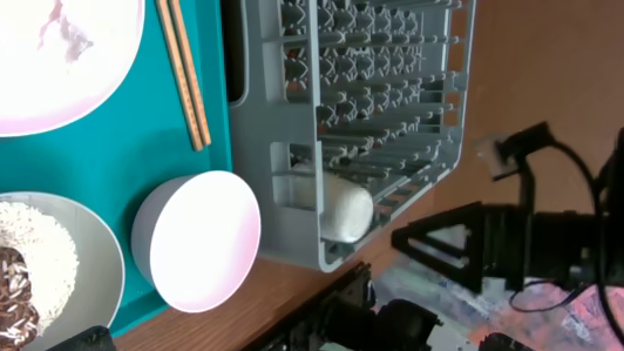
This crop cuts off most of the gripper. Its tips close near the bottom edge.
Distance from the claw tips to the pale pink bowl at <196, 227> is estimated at 0.275 metres.
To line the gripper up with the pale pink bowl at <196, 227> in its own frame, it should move 0.093 metres left and 0.095 metres down.
